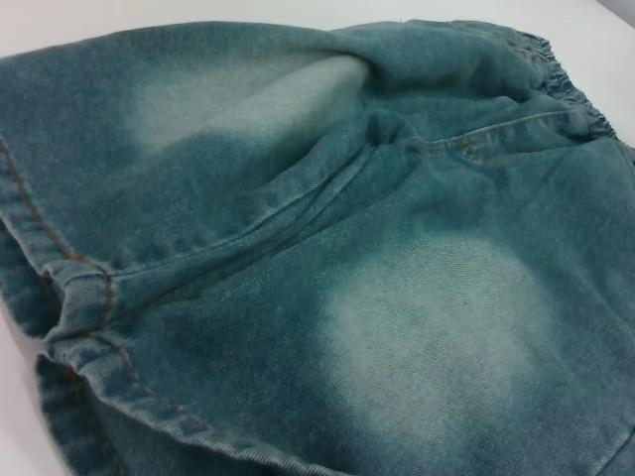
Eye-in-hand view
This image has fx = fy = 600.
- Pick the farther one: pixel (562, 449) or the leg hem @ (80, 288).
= pixel (562, 449)
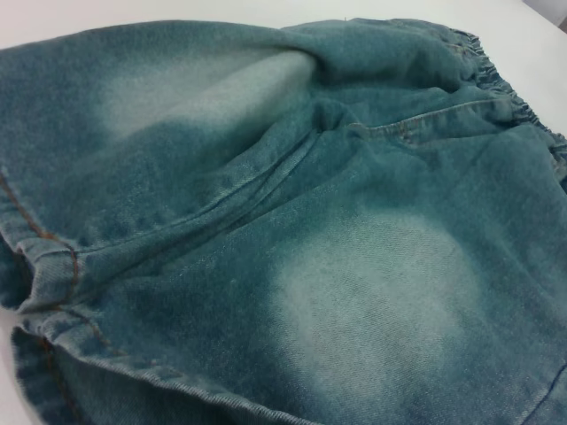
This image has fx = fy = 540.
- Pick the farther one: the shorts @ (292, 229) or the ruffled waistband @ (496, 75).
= ruffled waistband
